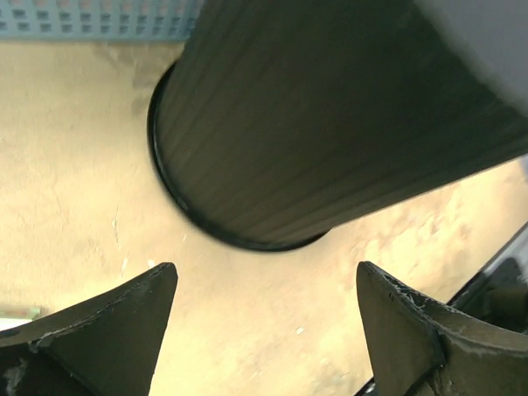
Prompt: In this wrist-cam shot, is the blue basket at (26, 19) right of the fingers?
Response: no

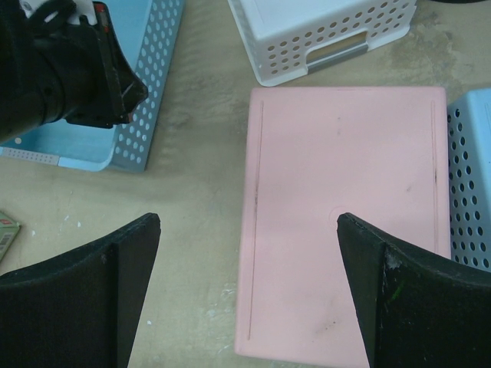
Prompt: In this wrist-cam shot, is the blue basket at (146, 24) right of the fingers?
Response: no

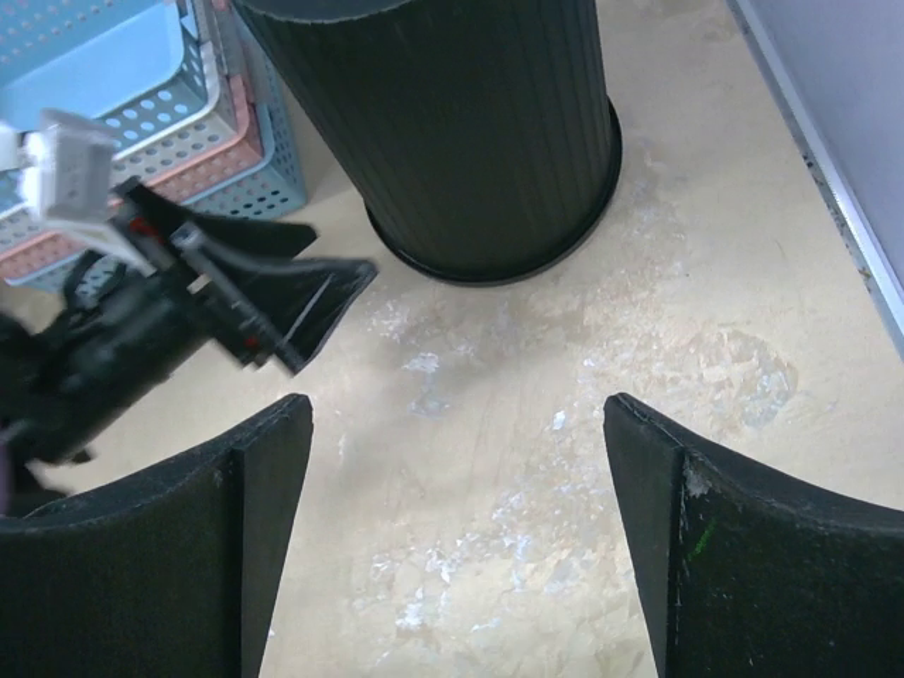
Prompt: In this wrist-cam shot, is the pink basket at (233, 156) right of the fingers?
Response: no

